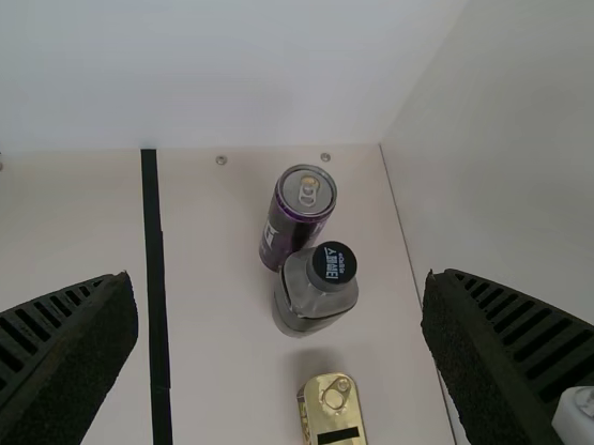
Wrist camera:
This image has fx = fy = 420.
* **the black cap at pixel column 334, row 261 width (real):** 4 cm
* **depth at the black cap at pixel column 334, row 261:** 34 cm
